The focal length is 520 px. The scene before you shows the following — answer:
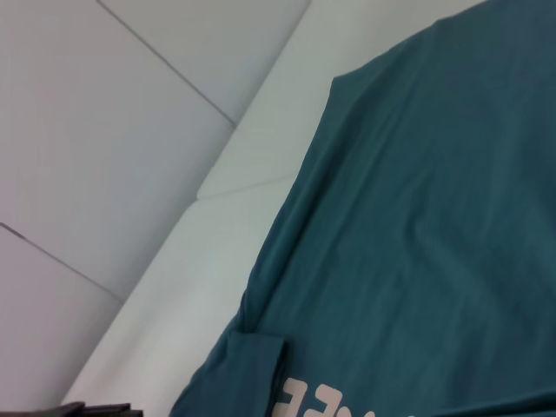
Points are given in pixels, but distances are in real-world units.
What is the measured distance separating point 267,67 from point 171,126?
246mm

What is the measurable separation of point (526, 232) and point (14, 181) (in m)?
0.75

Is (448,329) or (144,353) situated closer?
(448,329)

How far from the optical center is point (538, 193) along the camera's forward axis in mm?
370

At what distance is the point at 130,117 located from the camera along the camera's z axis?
3.011 ft

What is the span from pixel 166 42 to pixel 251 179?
34.0 centimetres

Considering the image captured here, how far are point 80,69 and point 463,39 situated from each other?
1.989 feet

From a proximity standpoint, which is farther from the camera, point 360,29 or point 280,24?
point 280,24

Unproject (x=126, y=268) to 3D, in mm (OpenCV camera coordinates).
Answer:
(-272, 102, 921)

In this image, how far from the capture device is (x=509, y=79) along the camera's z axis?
47.3 centimetres

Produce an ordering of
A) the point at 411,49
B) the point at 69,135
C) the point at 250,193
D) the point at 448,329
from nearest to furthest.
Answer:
1. the point at 448,329
2. the point at 411,49
3. the point at 250,193
4. the point at 69,135

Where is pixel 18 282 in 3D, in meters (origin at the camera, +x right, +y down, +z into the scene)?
(-0.412, 0.113, 0.830)

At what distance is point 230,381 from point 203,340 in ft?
0.39

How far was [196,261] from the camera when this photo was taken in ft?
2.44

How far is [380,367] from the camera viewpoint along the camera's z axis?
37.5cm

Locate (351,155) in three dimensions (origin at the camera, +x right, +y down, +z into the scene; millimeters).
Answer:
(77, -63, 592)

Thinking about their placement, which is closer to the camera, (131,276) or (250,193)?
(250,193)

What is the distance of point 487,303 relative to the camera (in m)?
0.34

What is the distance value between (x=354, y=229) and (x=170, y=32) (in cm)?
62.3

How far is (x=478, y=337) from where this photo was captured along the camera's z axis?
33.3 cm

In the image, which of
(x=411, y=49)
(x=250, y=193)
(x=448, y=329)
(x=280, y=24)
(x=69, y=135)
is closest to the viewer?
(x=448, y=329)

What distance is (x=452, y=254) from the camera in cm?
39.2

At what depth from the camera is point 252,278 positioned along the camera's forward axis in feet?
1.80
